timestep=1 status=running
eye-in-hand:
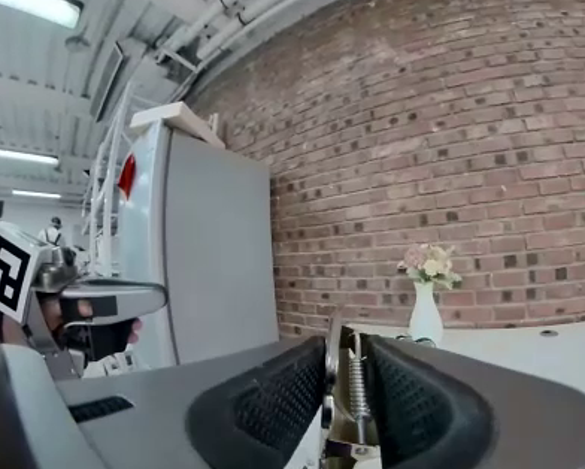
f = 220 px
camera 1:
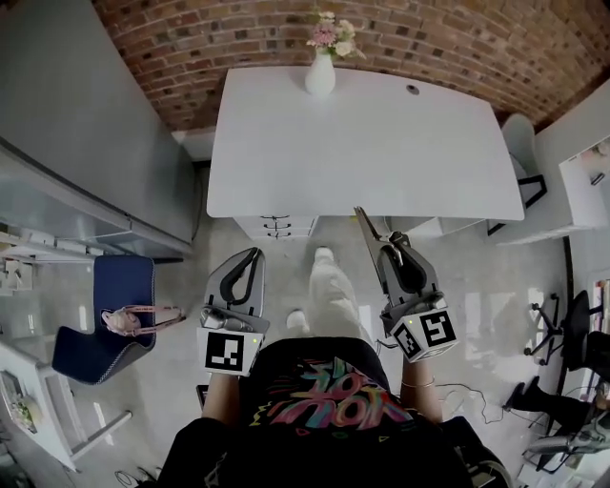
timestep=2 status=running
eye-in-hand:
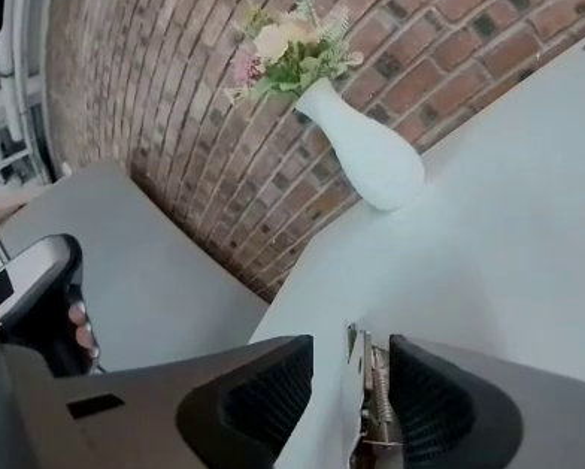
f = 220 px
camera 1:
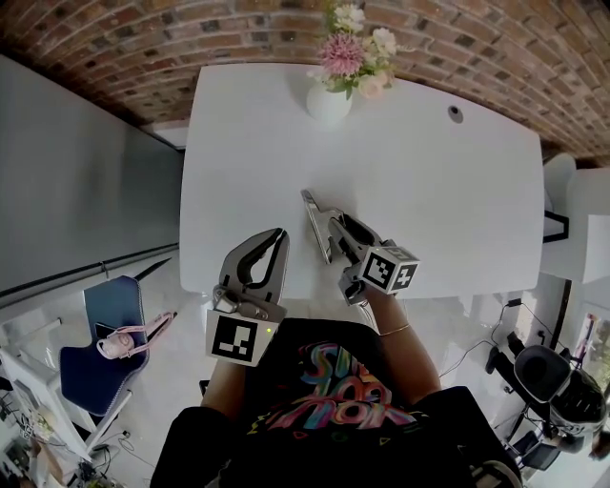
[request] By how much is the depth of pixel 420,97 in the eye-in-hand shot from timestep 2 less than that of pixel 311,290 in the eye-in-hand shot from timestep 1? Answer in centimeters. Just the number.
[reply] 73.7
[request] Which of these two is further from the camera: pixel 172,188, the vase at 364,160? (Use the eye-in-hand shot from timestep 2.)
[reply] pixel 172,188
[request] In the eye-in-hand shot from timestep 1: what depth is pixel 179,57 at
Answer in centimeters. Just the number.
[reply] 158.1
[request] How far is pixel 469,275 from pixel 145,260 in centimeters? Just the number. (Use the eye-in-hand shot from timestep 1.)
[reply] 111.4
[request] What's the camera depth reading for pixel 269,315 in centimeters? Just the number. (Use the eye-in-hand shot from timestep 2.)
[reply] 47.1
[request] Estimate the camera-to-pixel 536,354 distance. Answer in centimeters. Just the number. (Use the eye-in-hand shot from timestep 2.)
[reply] 6.6
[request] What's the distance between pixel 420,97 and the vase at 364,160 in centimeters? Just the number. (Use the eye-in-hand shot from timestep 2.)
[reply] 20.9
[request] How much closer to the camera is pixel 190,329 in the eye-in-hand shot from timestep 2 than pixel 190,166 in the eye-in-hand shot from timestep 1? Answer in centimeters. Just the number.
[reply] 12.6
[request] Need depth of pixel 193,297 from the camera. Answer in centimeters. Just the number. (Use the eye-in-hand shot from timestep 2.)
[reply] 75.3
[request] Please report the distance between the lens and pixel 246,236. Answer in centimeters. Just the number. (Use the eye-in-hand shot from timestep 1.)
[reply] 102.2
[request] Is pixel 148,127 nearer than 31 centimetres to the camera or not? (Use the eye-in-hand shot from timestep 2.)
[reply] No.
